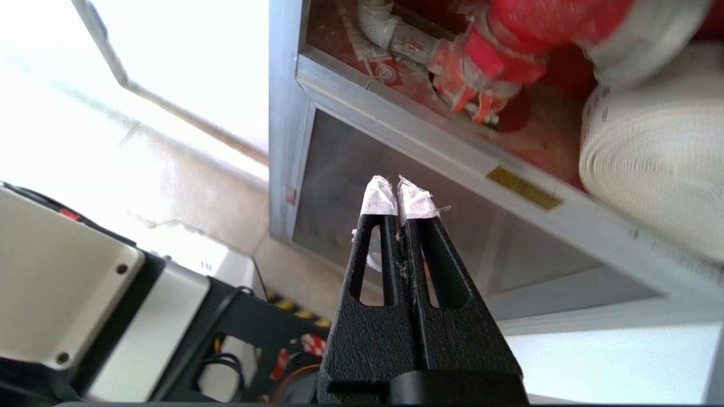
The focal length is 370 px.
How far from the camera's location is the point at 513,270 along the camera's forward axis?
0.68 metres

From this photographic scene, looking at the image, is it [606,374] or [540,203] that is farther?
[606,374]

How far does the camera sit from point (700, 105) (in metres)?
0.34

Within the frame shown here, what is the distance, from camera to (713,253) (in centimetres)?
45.7

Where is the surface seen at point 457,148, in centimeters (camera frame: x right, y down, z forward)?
(11.5, -6.6, 45.5)

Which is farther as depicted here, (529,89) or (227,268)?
(227,268)

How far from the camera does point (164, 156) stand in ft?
4.50

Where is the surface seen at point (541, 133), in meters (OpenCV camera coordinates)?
(0.232, -0.091, 0.486)

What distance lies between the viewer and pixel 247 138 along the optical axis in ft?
3.86

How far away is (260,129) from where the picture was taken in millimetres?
1098

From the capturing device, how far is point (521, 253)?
61.2 centimetres

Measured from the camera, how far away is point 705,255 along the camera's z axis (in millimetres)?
457

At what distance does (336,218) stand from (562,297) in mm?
463

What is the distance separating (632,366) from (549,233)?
12.25 inches

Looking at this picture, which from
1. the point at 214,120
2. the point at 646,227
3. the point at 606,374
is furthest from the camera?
the point at 214,120

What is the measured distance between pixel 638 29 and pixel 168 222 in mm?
1351

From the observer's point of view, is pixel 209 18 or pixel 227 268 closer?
pixel 209 18

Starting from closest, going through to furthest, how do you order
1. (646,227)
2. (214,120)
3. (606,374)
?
(646,227), (606,374), (214,120)

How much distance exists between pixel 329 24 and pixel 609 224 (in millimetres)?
427

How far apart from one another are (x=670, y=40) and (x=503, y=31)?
13.3 centimetres

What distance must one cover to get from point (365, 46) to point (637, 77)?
29.5 cm

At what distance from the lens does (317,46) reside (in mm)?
450

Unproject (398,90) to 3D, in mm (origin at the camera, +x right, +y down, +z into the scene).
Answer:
(46, -138, 465)
